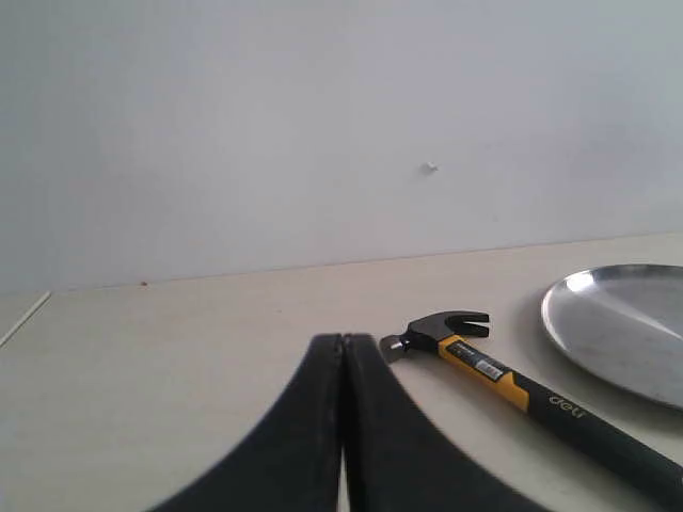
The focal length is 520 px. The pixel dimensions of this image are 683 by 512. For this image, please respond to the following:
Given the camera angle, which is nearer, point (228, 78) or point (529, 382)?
point (529, 382)

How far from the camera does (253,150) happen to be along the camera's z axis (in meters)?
0.643

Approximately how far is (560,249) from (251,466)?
71.4 cm

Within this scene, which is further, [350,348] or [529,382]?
[529,382]

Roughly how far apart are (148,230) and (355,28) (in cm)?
36.2

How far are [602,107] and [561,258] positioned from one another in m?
0.193

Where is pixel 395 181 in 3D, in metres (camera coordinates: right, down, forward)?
(0.071, -0.065, 0.670)

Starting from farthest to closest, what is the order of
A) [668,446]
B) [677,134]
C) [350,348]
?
[677,134] > [668,446] > [350,348]

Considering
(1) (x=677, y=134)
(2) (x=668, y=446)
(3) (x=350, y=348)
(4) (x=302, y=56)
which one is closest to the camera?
(3) (x=350, y=348)

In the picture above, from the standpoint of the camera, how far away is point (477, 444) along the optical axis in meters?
0.401

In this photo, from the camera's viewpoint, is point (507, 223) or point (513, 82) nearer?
point (513, 82)

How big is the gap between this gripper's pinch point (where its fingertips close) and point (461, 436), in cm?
32.9

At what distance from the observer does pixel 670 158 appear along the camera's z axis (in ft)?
2.202

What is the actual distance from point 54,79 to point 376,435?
0.647 meters

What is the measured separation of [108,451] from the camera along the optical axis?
42.9 cm

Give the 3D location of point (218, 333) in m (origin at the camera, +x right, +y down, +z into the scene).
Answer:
(-0.135, 0.112, 0.585)

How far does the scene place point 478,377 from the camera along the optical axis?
455 millimetres

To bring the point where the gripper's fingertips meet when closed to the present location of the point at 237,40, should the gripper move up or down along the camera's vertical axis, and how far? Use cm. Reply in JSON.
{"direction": "up", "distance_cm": 24.6}

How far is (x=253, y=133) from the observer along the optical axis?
2.079ft

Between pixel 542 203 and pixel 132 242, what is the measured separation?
540 millimetres

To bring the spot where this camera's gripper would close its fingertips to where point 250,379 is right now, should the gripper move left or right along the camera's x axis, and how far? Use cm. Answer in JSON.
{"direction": "left", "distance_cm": 8.7}

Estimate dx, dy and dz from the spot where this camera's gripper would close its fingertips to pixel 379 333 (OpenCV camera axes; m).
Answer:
(0.040, 0.075, 0.437)

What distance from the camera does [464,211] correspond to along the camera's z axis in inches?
27.26

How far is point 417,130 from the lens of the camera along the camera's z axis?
2.104ft

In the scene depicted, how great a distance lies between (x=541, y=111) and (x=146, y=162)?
0.482 meters

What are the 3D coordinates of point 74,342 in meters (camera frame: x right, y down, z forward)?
(-0.297, 0.124, 0.593)

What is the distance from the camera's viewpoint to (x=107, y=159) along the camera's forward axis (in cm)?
64.1
